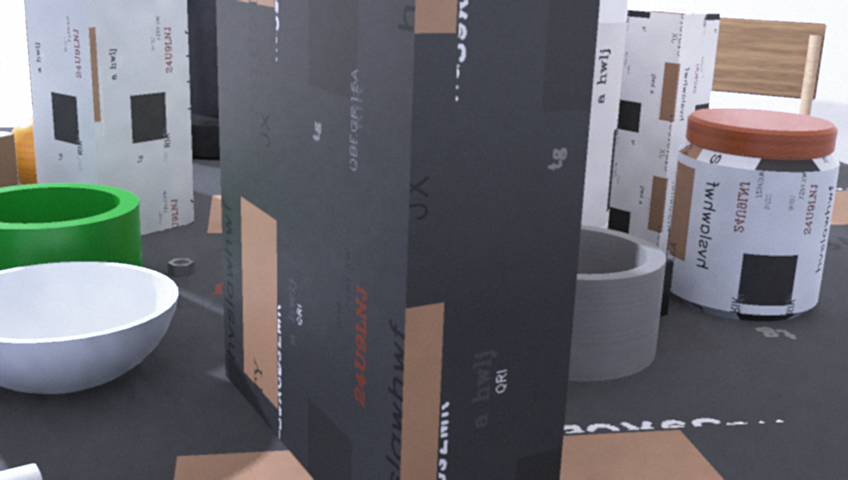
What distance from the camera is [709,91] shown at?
60.4 centimetres

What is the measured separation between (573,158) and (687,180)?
254 millimetres

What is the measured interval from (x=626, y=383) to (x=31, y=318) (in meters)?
0.273

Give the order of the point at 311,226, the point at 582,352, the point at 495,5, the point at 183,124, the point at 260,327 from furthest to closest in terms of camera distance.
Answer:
1. the point at 183,124
2. the point at 582,352
3. the point at 260,327
4. the point at 311,226
5. the point at 495,5

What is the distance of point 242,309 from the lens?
39.7 centimetres

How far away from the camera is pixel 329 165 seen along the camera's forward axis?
0.305 m

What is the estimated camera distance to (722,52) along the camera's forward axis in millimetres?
2486

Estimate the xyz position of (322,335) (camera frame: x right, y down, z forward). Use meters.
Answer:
(-0.034, 0.032, 0.325)

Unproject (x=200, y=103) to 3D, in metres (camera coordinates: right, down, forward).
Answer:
(-0.198, -0.121, 0.867)

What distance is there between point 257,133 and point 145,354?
0.116 meters

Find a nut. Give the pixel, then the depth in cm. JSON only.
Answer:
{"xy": [181, 267], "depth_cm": 55.3}

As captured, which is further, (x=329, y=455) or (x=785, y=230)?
(x=785, y=230)

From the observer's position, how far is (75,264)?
0.461 metres

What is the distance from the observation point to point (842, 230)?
2.302 ft

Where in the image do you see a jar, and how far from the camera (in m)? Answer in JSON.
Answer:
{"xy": [752, 212], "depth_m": 0.497}

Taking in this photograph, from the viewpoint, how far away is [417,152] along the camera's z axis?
0.258m

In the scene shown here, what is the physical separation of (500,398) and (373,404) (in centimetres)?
3.9

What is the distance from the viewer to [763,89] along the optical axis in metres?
2.466

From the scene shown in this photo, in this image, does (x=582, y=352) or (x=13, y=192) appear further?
(x=13, y=192)
